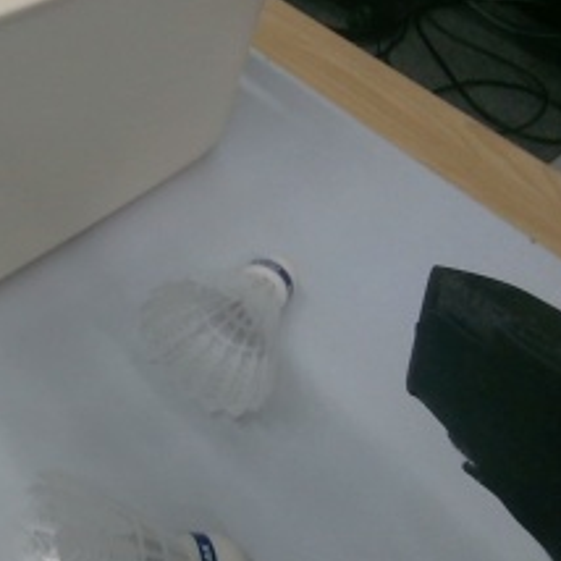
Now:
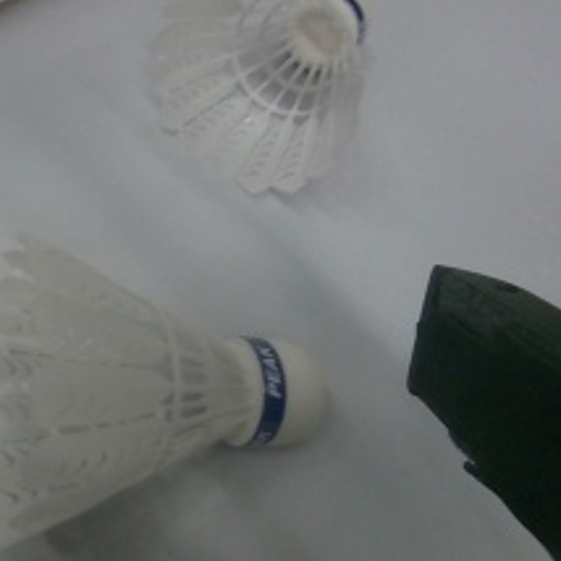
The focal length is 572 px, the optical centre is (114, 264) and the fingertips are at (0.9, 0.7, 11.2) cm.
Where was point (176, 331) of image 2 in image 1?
[145, 538]
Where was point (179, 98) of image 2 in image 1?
[160, 336]
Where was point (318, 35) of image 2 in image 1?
[260, 290]
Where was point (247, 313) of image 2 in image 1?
[202, 506]
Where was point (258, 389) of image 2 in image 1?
out of view
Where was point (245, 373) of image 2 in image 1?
out of view
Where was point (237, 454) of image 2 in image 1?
out of view
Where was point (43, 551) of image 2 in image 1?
out of view
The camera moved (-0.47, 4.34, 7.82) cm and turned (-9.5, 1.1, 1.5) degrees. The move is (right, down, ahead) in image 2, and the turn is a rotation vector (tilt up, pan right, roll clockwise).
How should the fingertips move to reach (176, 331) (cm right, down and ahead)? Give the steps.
Match in image 1: (145, 538)
Lens distortion: small
Corrected for the turn = (145, 538) rotated by (9.5, -1.1, -1.5) degrees = (138, 428)
Disparity in y = 428 - 331 = 97 px
Pixels from centre = 428 - 264 = 164 px
Depth = (focal length * move down - pixels from centre * move ahead) / disparity = (572 * 4.34 - 164 * 7.82) / 97 = (2482.48 - 1282.48) / 97 = 1200 / 97 = 12.4 cm
Right of the camera = (x - centre x) * depth / focal length = (176 - 114) * 12.4 / 572 = 1.3 cm
Down from the camera = (y - centre y) * depth / focal length = (331 - 264) * 12.4 / 572 = 1.5 cm
Offset = (right, down, depth) - fingertips = (1.3, 1.5, 12.4) - (0.9, 0.7, 11.2) = (0.4, 0.8, 1.2) cm
Would the fingertips close on that exact spot? maybe
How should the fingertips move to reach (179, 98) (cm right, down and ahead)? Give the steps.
Match in image 1: (160, 336)
Lens distortion: small
Corrected for the turn = (160, 336) rotated by (9.5, -1.1, -1.5) degrees = (149, 240)
Disparity in y = 240 - 98 = 142 px
Pixels from centre = 240 - 264 = -24 px
Depth = (focal length * move down - pixels from centre * move ahead) / disparity = (572 * 4.34 - (-24) * 7.82) / 142 = (2482.48 - (-187.68)) / 142 = 2670.16 / 142 = 18.8 cm
Right of the camera = (x - centre x) * depth / focal length = (179 - 114) * 18.8 / 572 = 2.1 cm
Down from the camera = (y - centre y) * depth / focal length = (98 - 264) * 18.8 / 572 = -5.5 cm
Offset = (right, down, depth) - fingertips = (2.1, -5.5, 18.8) - (0.9, 0.7, 11.2) = (1.2, -6.2, 7.6) cm
Would the fingertips close on that exact spot? no
